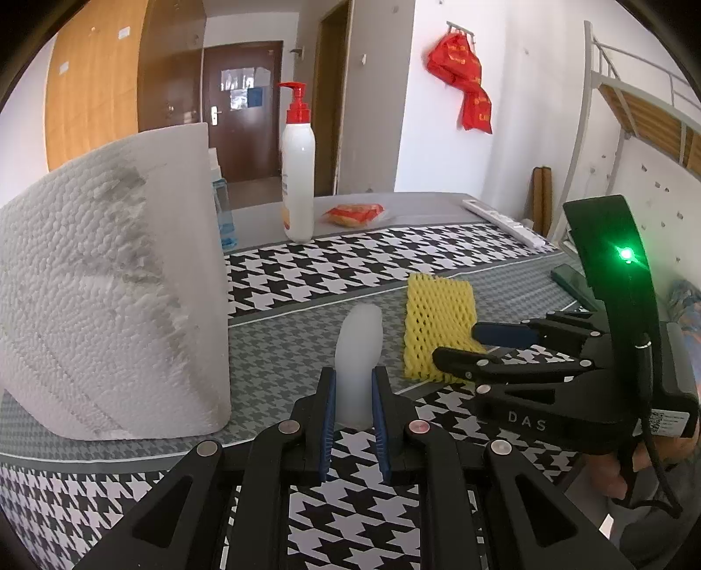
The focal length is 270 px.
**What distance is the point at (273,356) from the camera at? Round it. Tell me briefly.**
Approximately 19 cm.

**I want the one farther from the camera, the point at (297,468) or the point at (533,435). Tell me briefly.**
The point at (533,435), I'd say.

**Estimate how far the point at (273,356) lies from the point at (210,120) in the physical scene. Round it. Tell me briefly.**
roughly 372 cm

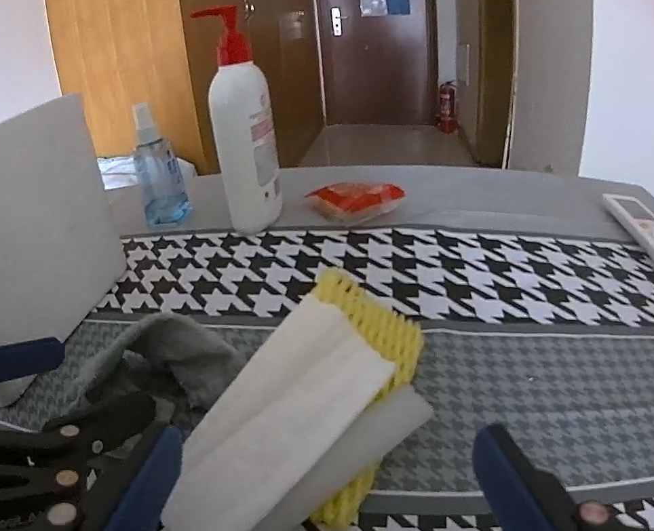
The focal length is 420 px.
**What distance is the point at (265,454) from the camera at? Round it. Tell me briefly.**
Approximately 15 cm.

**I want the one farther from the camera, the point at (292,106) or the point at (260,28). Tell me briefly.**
The point at (292,106), I'd say.

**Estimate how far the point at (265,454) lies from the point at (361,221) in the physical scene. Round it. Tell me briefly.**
roughly 24 cm

